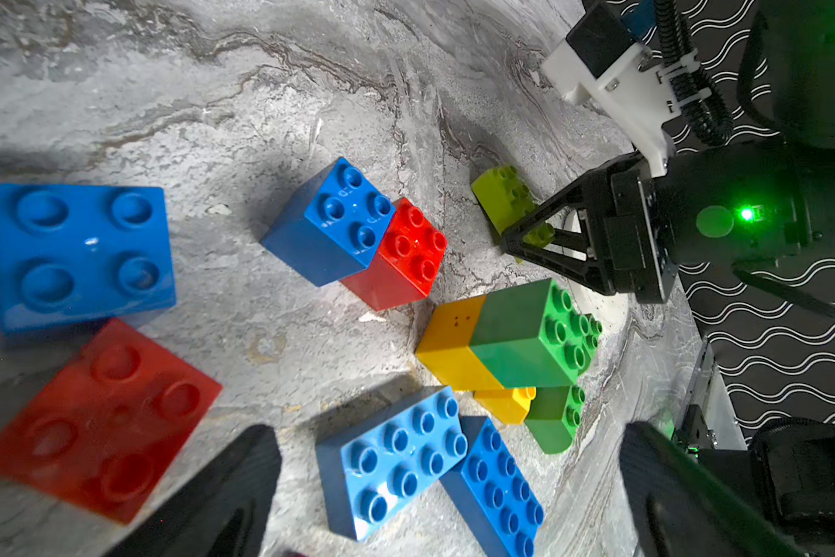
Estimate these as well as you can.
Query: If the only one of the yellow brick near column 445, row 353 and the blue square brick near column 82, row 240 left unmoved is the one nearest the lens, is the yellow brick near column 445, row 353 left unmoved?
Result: no
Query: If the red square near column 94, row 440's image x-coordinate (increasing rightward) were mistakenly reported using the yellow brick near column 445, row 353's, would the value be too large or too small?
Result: too large
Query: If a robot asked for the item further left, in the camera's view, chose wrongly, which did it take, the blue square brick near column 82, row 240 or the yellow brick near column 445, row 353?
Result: the yellow brick
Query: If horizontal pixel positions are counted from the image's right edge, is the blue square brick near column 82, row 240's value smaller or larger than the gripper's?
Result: larger
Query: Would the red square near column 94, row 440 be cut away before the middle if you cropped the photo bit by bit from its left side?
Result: yes
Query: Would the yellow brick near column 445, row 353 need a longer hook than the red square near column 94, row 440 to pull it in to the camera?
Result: yes
